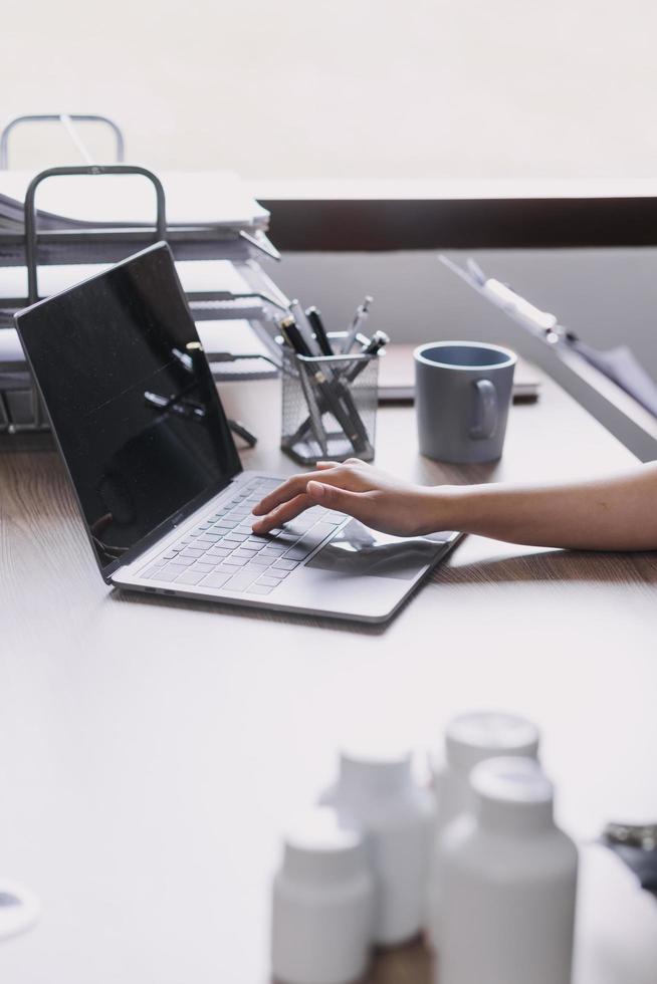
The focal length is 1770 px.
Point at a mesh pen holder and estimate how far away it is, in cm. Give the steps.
Location: (329, 407)
Opposite edges: (322, 459), (330, 336)
Span in the image = √((330 − 322)² + (459 − 336)²) = 123 px
Actual span ≈ 10.6 cm
Depth = focal length × actual span ÷ span in the image = 1770 × 10.6 ÷ 123 = 152.5 cm
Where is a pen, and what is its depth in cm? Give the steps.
Location: (324, 386)
Opposite edges: (283, 318), (359, 449)
Span in the image = √((359 − 283)² + (449 − 318)²) = 151 px
Actual span ≈ 12.9 cm
Depth = focal length × actual span ÷ span in the image = 1770 × 12.9 ÷ 151 = 151.2 cm
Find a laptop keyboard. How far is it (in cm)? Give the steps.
Location: (242, 547)
Opposite edges: (140, 573), (343, 519)
Span in the image = √((343 − 140)² + (573 − 519)²) = 210 px
Actual span ≈ 15.6 cm
Depth = focal length × actual span ÷ span in the image = 1770 × 15.6 ÷ 210 = 131.5 cm
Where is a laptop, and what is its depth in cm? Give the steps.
Location: (187, 463)
Opposite edges: (36, 303), (359, 620)
Span in the image = √((359 − 36)² + (620 − 303)²) = 453 px
Actual span ≈ 33.9 cm
Depth = focal length × actual span ÷ span in the image = 1770 × 33.9 ÷ 453 = 132.5 cm
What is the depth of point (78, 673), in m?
1.15
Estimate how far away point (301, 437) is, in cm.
154.9
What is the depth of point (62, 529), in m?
1.38
